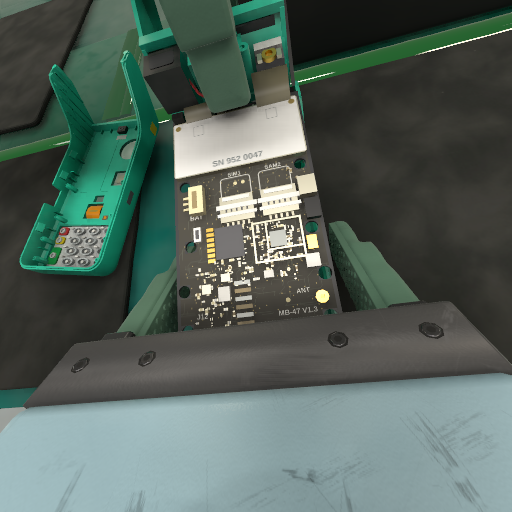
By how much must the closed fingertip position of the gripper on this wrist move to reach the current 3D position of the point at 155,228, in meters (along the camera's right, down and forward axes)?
(-0.089, -0.018, 0.046)

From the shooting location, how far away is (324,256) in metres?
0.098

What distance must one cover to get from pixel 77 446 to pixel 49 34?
1.853ft

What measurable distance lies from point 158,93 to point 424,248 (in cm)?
17.2

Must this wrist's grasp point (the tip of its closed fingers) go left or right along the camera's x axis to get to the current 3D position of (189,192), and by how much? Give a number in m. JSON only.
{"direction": "left", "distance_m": 0.036}

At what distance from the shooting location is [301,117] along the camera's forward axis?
116mm

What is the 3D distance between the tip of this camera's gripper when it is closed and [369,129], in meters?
0.131

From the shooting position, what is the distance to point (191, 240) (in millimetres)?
111

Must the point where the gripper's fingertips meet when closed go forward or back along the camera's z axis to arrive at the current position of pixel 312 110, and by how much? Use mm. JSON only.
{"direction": "forward", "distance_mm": 50}

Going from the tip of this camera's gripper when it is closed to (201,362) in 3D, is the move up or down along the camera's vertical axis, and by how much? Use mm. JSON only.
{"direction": "down", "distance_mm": 32}

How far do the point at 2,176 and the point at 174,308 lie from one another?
0.300 meters

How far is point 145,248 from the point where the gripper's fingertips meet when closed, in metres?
0.103

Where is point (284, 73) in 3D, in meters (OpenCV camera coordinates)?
(0.013, -0.086, 0.111)

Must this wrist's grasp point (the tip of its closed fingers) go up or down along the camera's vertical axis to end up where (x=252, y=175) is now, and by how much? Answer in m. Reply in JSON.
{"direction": "up", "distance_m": 0.034}

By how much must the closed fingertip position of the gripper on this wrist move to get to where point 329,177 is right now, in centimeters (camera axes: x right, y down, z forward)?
(5.1, -5.4, 2.4)

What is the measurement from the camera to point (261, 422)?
0.144 feet

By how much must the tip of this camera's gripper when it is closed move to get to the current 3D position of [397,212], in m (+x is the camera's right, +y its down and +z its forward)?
(0.090, -0.024, 0.004)

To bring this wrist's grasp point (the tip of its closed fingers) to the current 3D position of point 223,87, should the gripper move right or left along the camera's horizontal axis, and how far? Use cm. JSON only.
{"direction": "left", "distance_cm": 1.8}

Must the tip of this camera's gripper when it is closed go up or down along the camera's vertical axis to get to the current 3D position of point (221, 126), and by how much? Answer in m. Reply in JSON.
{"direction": "up", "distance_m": 0.061}

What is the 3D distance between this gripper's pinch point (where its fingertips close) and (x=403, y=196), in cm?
10.3
